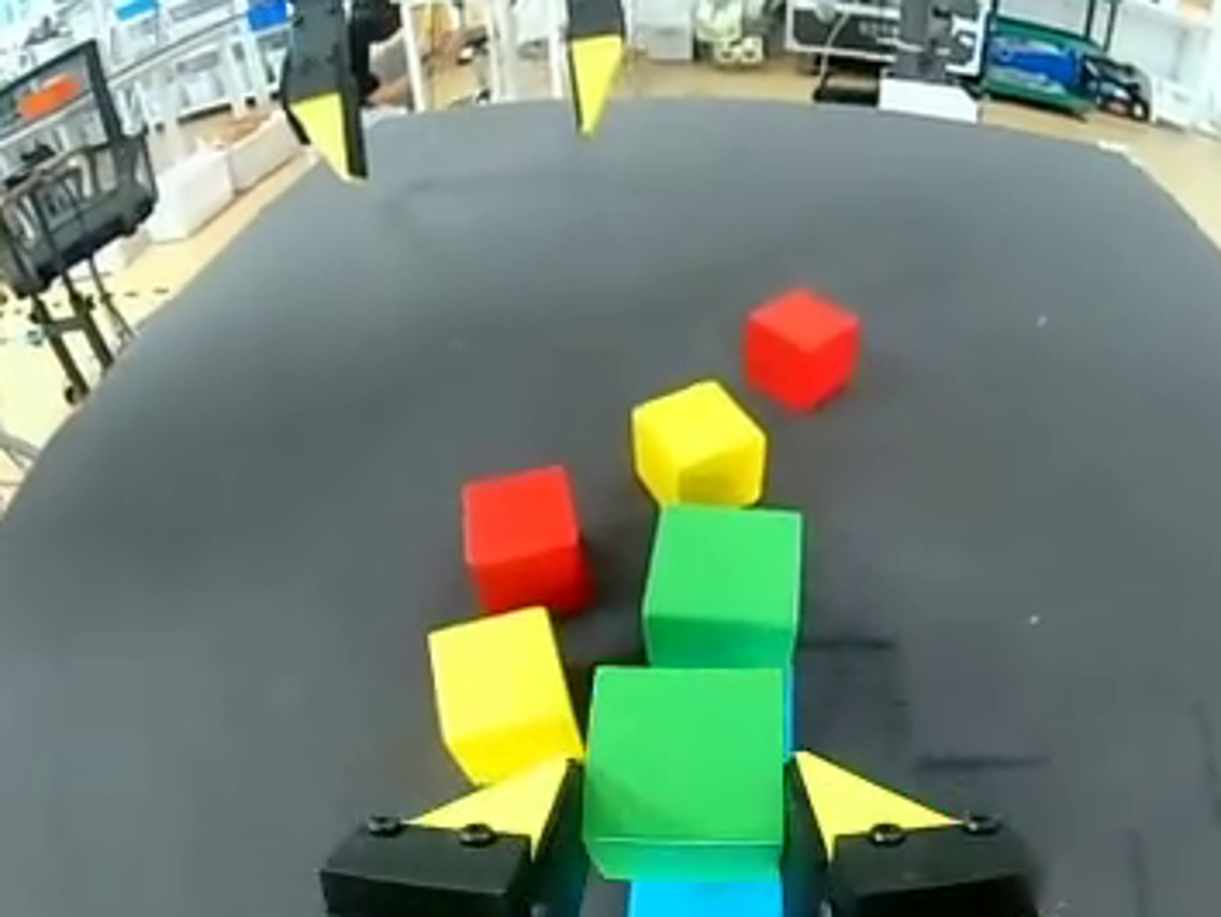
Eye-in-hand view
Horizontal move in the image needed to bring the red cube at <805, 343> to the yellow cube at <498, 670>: left.
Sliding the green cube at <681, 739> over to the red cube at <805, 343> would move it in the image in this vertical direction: up.
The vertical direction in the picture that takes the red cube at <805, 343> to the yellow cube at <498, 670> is down.
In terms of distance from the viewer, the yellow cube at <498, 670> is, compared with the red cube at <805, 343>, closer.
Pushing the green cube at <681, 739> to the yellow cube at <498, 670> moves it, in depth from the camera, farther
